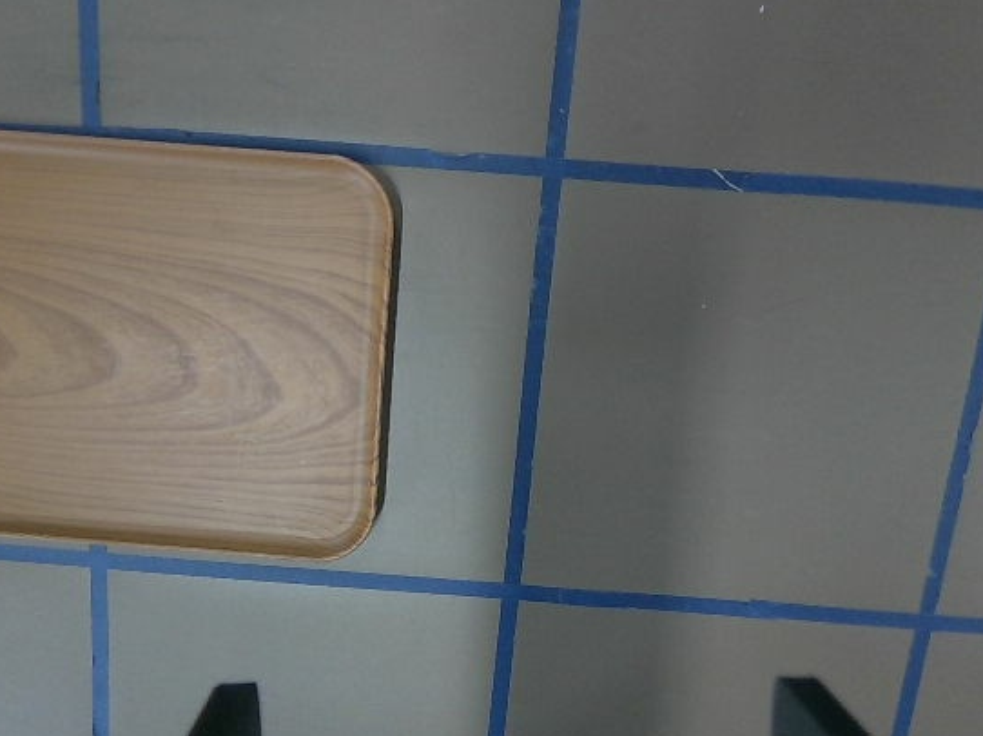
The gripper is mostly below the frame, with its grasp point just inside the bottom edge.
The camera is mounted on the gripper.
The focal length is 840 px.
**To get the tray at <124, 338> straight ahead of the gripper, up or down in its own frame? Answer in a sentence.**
To aim directly at the tray at <124, 338>, the end effector must shift, in its own frame, up.

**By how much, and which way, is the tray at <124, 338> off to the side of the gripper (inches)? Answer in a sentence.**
With respect to the gripper tips, the lateral displacement of the tray at <124, 338> is 7.6 in left.

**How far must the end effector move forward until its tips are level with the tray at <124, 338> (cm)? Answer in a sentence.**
In the pointing direction, the distance still to close between the jaws and the tray at <124, 338> is 31.2 cm.

